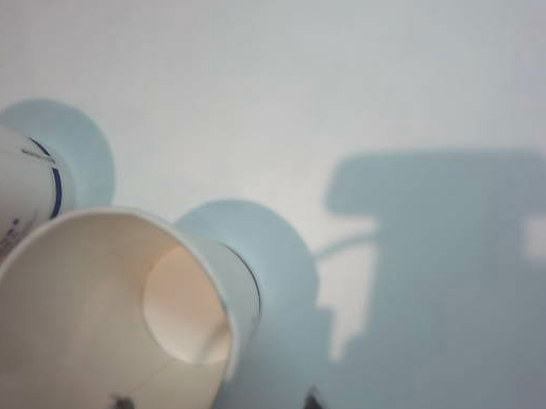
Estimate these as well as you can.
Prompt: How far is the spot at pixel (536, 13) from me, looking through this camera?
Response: 19.2 cm

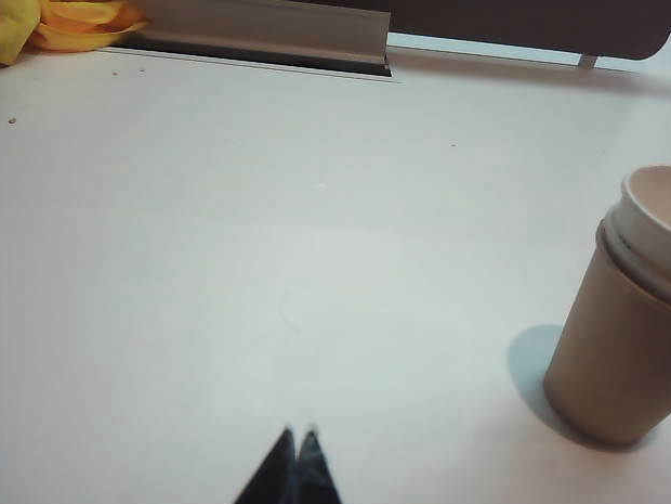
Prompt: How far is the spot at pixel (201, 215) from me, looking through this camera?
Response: 35.3 cm

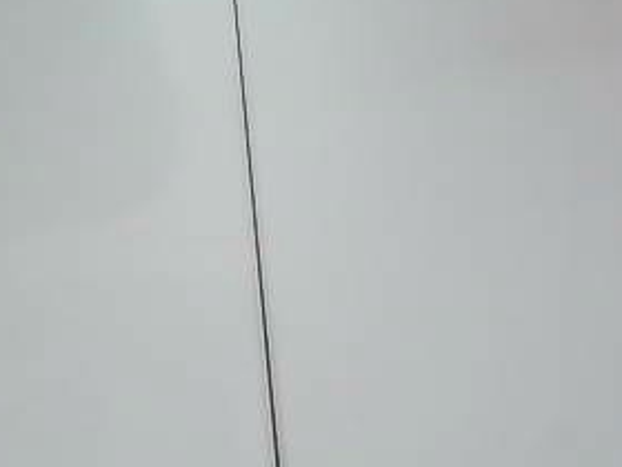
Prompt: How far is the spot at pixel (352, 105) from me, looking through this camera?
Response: 40.1 cm

